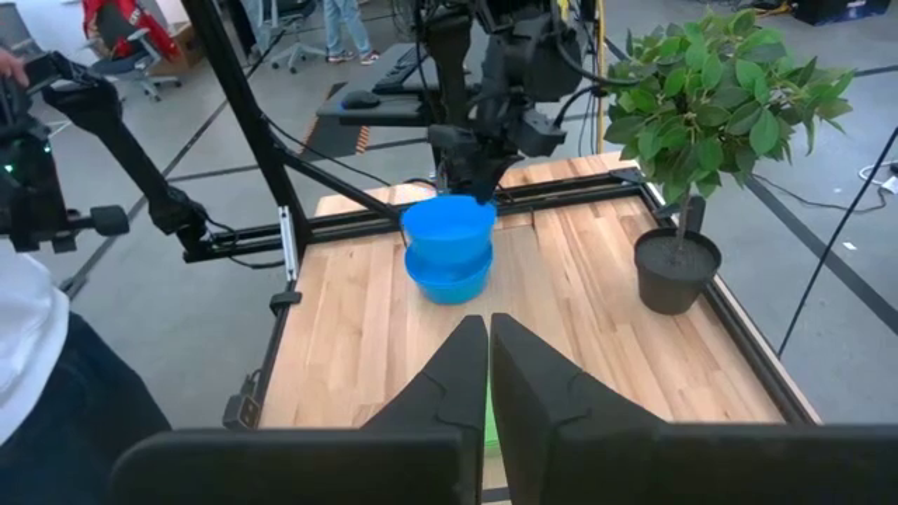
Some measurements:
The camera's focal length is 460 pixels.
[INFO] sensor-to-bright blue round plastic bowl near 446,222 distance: 62.8 cm
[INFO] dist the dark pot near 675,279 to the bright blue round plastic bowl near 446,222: 33.9 cm
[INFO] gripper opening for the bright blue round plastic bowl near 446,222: 11.2 cm
